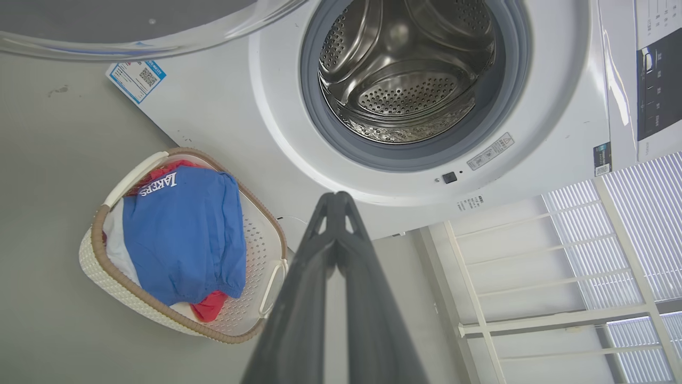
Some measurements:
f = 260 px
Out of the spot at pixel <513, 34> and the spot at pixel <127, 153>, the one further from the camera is the spot at pixel <127, 153>.
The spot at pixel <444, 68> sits 748 millimeters from the camera.
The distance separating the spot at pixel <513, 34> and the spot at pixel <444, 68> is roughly 432 millimeters.
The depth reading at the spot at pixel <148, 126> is 547 millimeters.
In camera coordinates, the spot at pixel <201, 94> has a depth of 468 millimeters.
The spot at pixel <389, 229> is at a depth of 607 millimeters.
